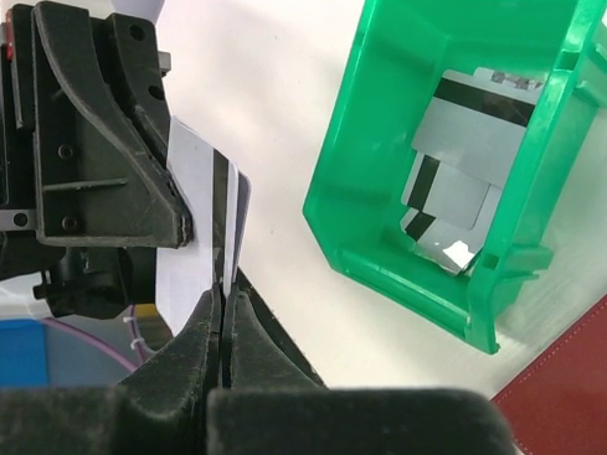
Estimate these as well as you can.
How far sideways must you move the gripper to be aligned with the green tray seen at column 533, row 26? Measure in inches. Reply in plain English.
The TCP must translate sideways to align with the green tray, by 5.8 in to the right.

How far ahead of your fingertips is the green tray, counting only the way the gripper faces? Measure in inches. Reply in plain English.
Projected onto the approach axis, the distance from the fingertips to the green tray comes to 5.9 in.

